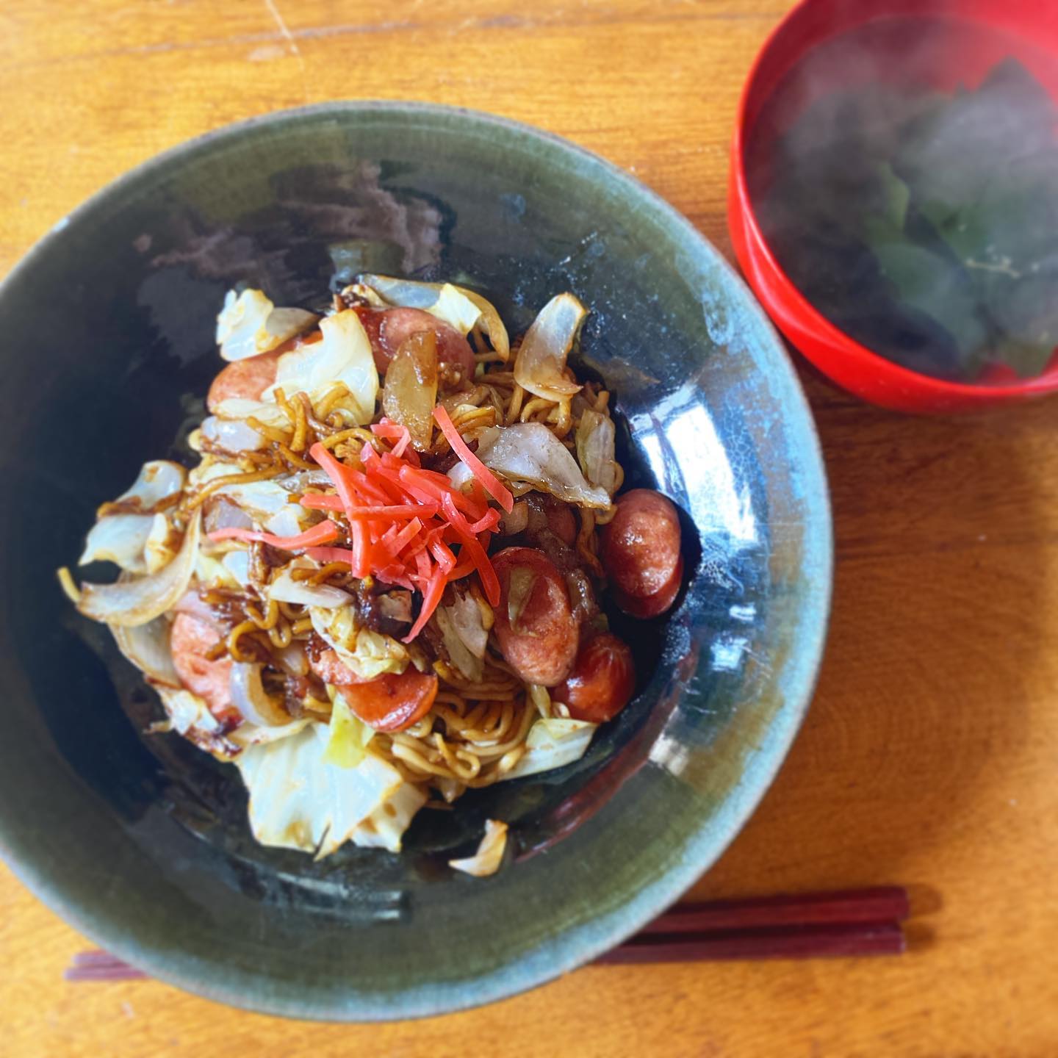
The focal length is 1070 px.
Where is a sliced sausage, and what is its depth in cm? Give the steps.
Pixel: (534, 616)
Opposite edges: (519, 547), (550, 685)
Span in pixels = sqrt((550 - 519)^2 + (685 - 547)^2) = 141 px
Physical span ≈ 3.3 cm
Distance = focal length * physical span / span in pixels = 1070 * 3.3 / 141 = 25.0 cm
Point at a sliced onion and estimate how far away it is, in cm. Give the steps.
Pixel: (444, 306)
Opposite edges: (365, 275), (506, 331)
Span in pixels = sqrt((506 - 365)^2 + (331 - 275)^2) = 152 px
Physical span ≈ 3.9 cm
Distance = focal length * physical span / span in pixels = 1070 * 3.9 / 152 = 27.5 cm
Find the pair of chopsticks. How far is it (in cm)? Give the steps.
Pixel: (710, 930)
Opposite edges: (62, 974), (907, 911)
Span in pixels = sqrt((907 - 62)^2 + (974 - 911)^2) = 847 px
Physical span ≈ 22.3 cm
Distance = focal length * physical span / span in pixels = 1070 * 22.3 / 847 = 28.2 cm
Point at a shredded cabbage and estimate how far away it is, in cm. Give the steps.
Pixel: (312, 791)
Opposite edges: (247, 787), (394, 793)
Span in pixels = sqrt((394 - 247)^2 + (793 - 787)^2) = 147 px
Physical span ≈ 3.6 cm
Distance = focal length * physical span / span in pixels = 1070 * 3.6 / 147 = 26.2 cm
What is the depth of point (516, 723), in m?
0.271
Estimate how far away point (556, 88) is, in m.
0.308
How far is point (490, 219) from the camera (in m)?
0.266
